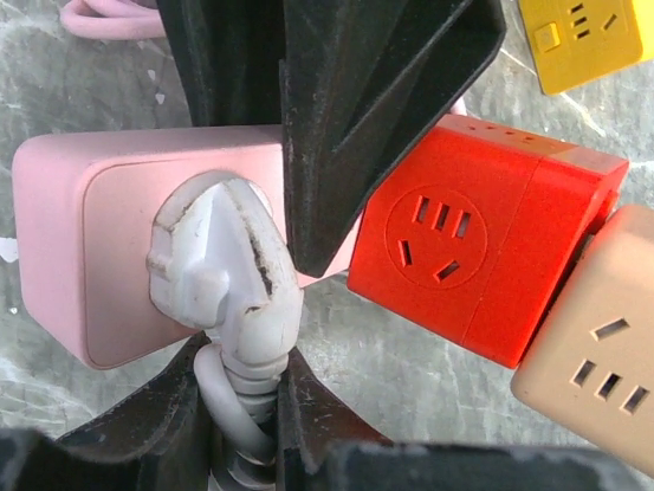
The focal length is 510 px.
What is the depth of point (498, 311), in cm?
14.1
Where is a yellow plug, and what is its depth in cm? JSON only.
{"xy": [594, 36], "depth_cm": 24.8}
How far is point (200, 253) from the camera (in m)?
0.102
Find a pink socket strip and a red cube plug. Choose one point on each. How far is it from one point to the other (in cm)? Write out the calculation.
Pink socket strip: pixel (96, 23), depth ≈ 20.9 cm
Red cube plug: pixel (486, 210), depth ≈ 13.6 cm
Offset across the image ≈ 15.7 cm
Depth offset = 20.9 - 13.6 = 7.3 cm
Total distance = √(offset across the image² + depth offset²) = √(15.7² + 7.3²) = 17.3 cm
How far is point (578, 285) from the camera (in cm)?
12.8
